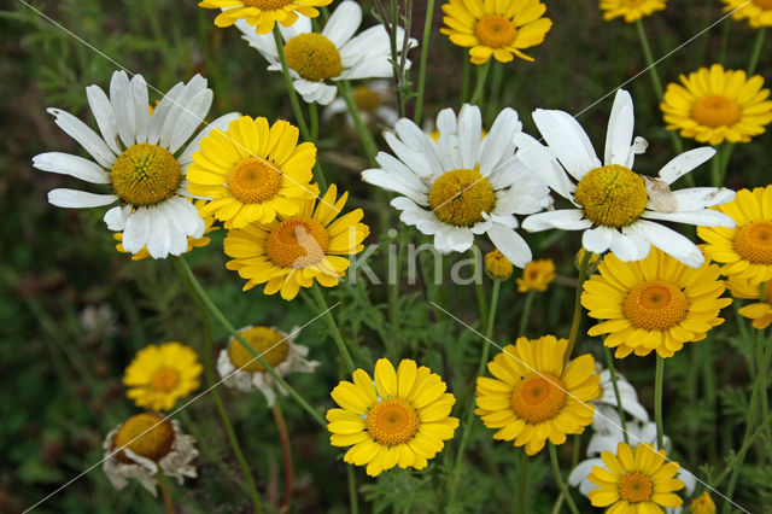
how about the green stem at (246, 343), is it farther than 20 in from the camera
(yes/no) No
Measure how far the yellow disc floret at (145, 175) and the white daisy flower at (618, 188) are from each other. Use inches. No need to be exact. roughly 4 in
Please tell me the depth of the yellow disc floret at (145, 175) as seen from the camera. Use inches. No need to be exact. The depth is 9 in.
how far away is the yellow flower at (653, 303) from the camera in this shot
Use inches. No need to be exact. The yellow flower at (653, 303) sits about 9 in away.
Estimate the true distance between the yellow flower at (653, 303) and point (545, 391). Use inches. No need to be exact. Around 1 in, point to point.
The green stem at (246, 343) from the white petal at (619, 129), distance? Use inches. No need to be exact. About 3 in.
